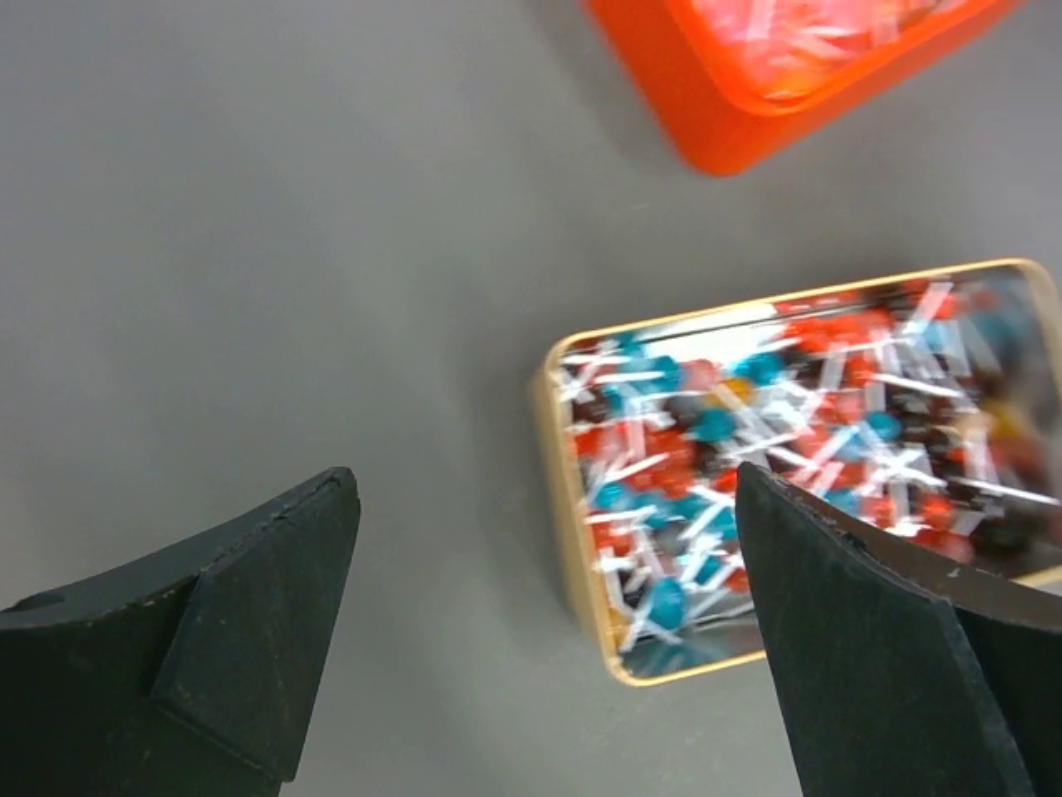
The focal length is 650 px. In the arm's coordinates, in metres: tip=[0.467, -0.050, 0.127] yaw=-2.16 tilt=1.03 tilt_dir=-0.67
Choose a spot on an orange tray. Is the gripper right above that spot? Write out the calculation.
Orange tray: at (724, 128)
Spot straight below the gripper: (514, 491)
Offset right in the picture ≈ 0.077 m
Offset up in the picture ≈ 0.135 m
Picture right, in the arm's axes = (cos(yaw), sin(yaw)) = (cos(-2.16), sin(-2.16)) = (-0.556, -0.831)
Picture up, in the arm's axes = (-sin(yaw), cos(yaw)) = (0.831, -0.556)
Move = offset right * picture right + offset up * picture up = 0.077 * (-0.556, -0.831) + 0.135 * (0.831, -0.556) = (0.069, -0.139) m
New position = tip + move = (0.467, -0.050) + (0.069, -0.139) = (0.536, -0.189) m
Distance to move = sqrt(0.069^2 + (-0.139)^2) = 0.155 m
Lined up (within 0.02 m)? 0.155 >= 0.02, so no
